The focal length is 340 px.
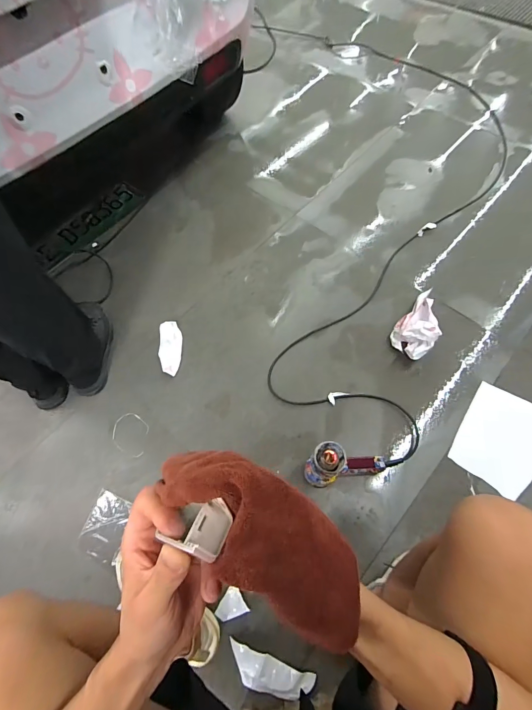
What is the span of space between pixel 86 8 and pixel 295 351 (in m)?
0.888

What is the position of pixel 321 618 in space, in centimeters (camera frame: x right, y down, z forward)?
(3.6, 17.2, 22.2)

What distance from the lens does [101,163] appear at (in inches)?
46.20

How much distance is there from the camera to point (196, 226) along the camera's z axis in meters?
1.201

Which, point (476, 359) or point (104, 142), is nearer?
point (476, 359)

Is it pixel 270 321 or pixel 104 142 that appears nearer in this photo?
pixel 270 321

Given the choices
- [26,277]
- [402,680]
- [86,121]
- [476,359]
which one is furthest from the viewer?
[476,359]

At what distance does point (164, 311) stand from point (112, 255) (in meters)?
0.304

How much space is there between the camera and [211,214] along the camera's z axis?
4.017 feet

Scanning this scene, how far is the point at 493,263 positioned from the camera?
1080 millimetres

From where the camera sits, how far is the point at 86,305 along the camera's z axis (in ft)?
3.294

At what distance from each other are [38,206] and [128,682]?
1252 millimetres

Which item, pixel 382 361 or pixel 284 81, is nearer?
pixel 382 361

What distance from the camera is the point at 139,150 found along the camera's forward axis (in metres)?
1.233

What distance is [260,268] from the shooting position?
3.582 ft

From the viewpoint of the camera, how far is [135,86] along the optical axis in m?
0.847

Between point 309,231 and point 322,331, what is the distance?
1.249 feet

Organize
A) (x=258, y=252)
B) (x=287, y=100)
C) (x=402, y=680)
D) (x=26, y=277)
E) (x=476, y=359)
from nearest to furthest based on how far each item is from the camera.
1. (x=402, y=680)
2. (x=26, y=277)
3. (x=476, y=359)
4. (x=258, y=252)
5. (x=287, y=100)

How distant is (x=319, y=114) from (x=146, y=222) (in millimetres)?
832

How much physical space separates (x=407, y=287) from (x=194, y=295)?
0.648 m

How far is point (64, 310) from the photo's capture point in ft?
2.403

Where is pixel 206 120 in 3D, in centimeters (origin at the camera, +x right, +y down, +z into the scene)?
(-22.5, -89.1, 129.6)

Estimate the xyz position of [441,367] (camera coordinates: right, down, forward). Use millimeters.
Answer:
(493, 36, 961)
